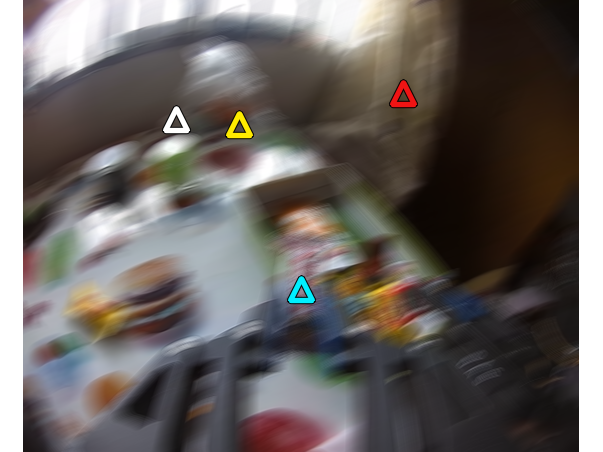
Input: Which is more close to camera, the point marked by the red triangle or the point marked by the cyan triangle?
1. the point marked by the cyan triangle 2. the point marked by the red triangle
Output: 1
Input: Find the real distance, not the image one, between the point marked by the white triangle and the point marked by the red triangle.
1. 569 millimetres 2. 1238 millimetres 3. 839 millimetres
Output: 1
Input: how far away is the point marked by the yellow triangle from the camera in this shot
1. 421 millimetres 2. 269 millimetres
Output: 1
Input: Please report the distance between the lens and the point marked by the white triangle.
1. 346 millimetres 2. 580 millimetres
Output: 1
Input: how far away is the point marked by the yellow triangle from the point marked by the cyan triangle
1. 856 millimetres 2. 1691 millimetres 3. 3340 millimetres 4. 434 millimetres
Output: 4
